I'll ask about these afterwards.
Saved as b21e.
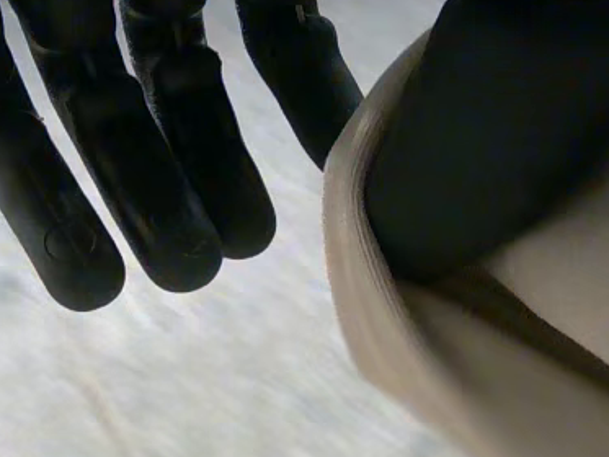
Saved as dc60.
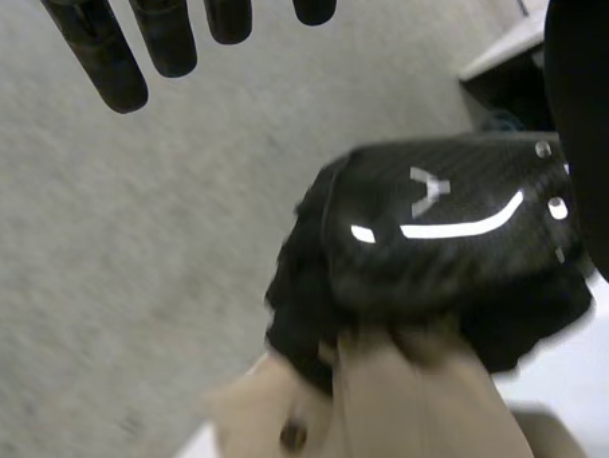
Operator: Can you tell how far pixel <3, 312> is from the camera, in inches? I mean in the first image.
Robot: Around 31.8 inches
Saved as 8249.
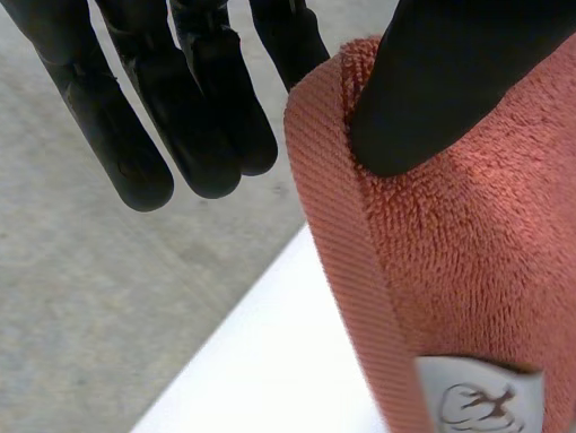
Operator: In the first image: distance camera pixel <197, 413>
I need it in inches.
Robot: Around 29.8 inches
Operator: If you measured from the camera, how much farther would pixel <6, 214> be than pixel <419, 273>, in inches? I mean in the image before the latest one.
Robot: Around 17.6 inches
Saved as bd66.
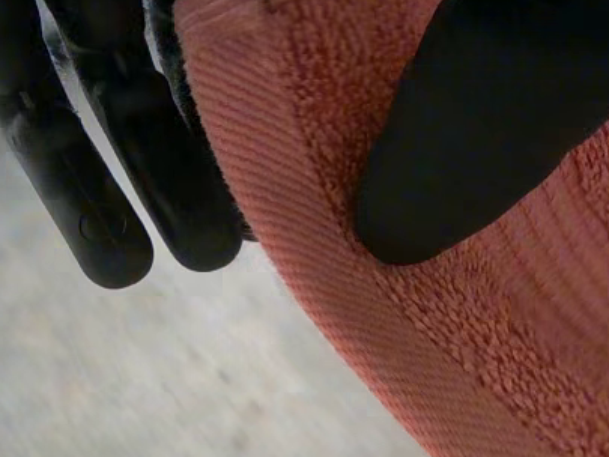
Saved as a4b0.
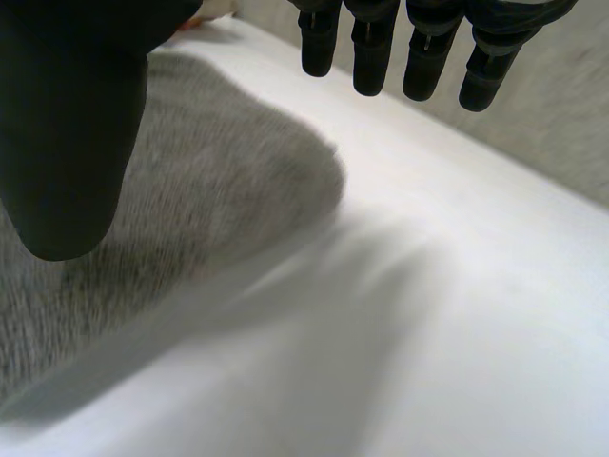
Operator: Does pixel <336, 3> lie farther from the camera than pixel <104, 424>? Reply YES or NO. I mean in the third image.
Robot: YES
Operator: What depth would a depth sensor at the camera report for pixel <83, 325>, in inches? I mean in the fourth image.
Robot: Around 30.1 inches
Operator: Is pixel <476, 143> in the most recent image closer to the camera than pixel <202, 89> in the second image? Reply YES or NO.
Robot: YES
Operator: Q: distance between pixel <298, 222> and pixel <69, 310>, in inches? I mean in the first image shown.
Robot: Around 14.0 inches
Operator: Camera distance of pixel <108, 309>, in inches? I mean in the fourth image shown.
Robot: Around 30.5 inches
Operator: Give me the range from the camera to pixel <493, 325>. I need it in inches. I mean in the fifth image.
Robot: Around 8.4 inches
